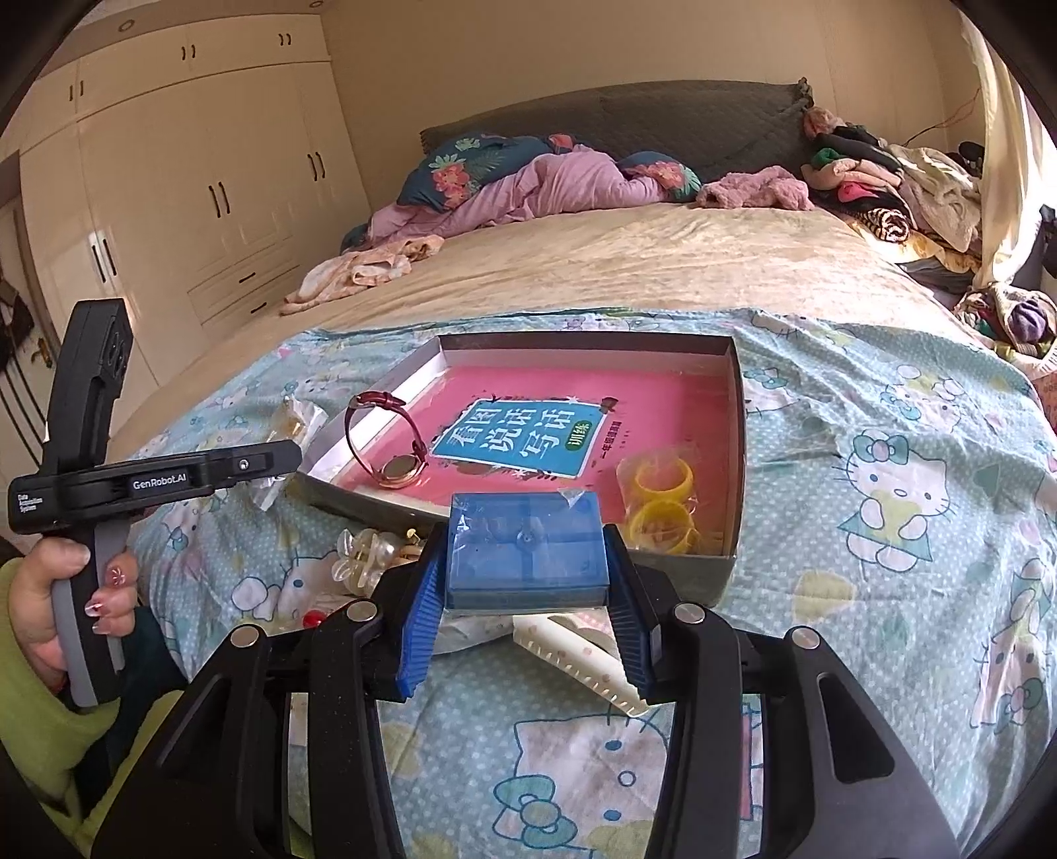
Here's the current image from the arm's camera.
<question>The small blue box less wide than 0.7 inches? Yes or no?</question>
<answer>no</answer>
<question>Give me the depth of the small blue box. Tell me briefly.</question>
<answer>Around 3.9 inches.</answer>
